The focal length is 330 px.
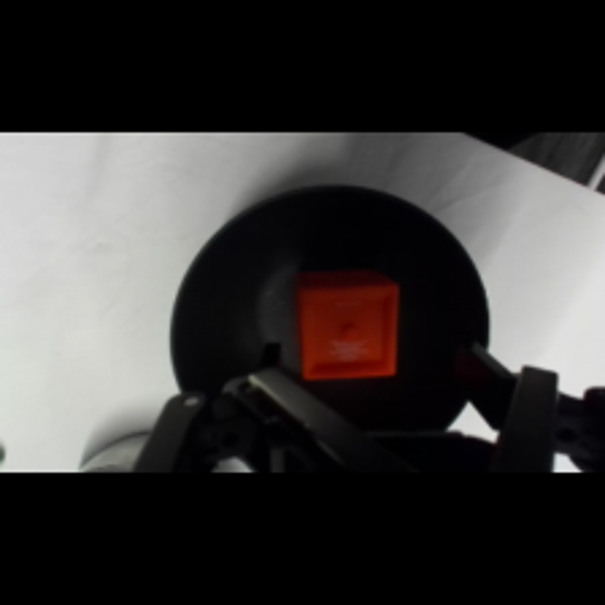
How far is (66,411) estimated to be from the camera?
9.59 inches

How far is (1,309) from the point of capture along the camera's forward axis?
221 mm

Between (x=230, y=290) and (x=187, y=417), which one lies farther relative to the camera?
(x=230, y=290)

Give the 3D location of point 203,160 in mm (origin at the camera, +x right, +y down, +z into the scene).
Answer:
(-62, -92, 204)

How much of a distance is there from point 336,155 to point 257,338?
13.4cm

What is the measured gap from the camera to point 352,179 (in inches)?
8.37

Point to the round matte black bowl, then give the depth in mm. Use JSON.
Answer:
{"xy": [217, 290], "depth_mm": 197}

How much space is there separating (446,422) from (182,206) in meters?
0.216

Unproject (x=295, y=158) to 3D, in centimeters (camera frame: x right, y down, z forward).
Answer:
(-0.5, -9.4, 20.7)

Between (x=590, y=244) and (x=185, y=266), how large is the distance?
11.26 inches

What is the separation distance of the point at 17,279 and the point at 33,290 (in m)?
0.012

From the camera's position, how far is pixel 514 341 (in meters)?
0.251

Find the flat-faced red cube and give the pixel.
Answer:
[349, 325]

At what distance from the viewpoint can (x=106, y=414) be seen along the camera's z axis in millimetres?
246

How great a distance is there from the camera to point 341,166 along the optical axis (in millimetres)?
210

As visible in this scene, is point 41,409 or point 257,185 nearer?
point 257,185

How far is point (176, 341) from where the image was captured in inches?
6.87

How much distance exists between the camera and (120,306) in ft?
0.740

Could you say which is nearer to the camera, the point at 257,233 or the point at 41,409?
the point at 257,233
